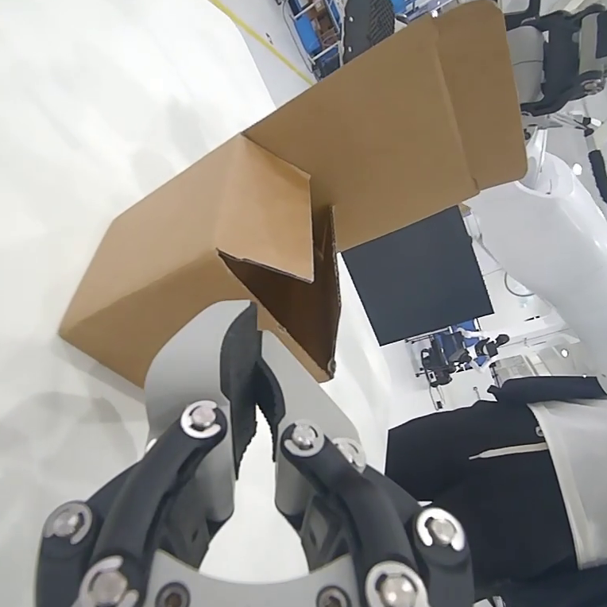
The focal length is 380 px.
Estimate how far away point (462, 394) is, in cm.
612.7
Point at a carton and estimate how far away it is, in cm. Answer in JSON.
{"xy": [418, 124], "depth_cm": 15.4}
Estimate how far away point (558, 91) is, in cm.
17.5
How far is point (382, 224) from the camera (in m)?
0.197
